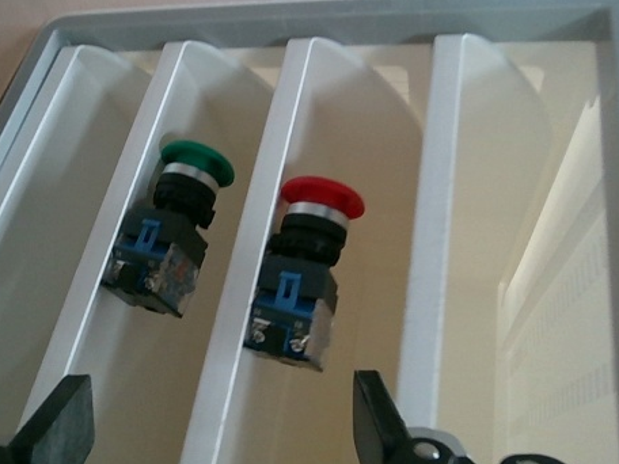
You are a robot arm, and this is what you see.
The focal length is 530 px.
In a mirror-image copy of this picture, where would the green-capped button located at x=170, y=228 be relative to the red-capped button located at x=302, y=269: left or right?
right

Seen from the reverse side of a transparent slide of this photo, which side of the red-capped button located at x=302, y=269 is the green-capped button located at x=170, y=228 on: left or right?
right

